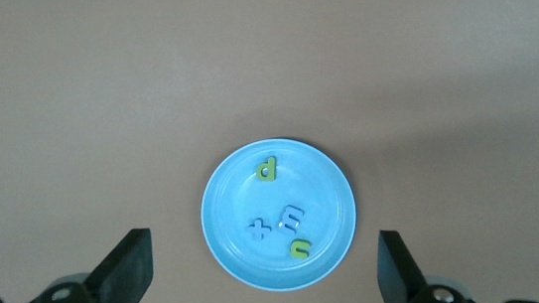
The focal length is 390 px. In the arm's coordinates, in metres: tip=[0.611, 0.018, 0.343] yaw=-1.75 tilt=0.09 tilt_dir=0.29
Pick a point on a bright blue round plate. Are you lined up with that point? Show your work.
Bright blue round plate: pixel (280, 211)
Going straight down, the gripper lands at: (293, 152)
Error right in the picture ≈ -0.019 m
Error up in the picture ≈ -0.080 m
Picture right, in the arm's axes = (cos(yaw), sin(yaw)) = (cos(-1.75), sin(-1.75)) = (-0.178, -0.984)
Picture up, in the arm's axes = (-sin(yaw), cos(yaw)) = (0.984, -0.178)
Move = error right × picture right + error up × picture up = -0.019 × (-0.178, -0.984) + (-0.080) × (0.984, -0.178) = (-0.075, 0.033) m
New position = tip + move = (0.611, 0.018) + (-0.075, 0.033) = (0.536, 0.051) m
Distance to move = √((-0.075)² + 0.033²) = 0.082 m
Lined up (within 0.02 m)? 0.082 ≥ 0.02, so no
